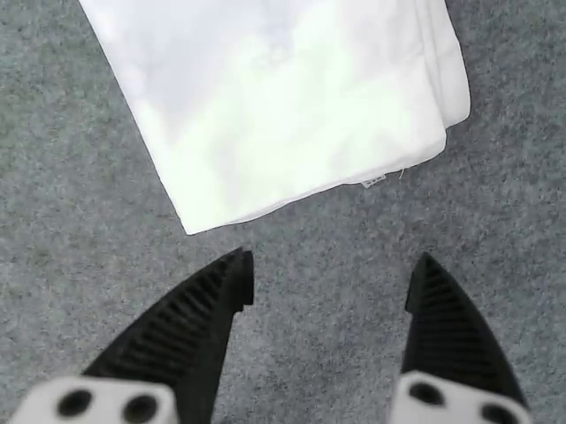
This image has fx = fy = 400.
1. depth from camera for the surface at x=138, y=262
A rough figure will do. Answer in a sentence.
Along the camera's viewing axis, the surface at x=138, y=262 is 254 mm out.
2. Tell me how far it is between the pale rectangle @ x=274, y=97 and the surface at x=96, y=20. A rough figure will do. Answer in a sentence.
A string stretched from the pale rectangle @ x=274, y=97 to the surface at x=96, y=20 would measure 99 mm.
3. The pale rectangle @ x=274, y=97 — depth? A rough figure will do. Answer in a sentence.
The distance between the camera and the pale rectangle @ x=274, y=97 comes out to 211 mm.
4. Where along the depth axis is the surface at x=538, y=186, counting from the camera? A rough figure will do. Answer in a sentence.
Judging by eye, the surface at x=538, y=186 is 238 mm from the camera.
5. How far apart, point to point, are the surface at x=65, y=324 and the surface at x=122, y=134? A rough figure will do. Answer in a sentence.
From the surface at x=65, y=324 to the surface at x=122, y=134 it is 134 mm.
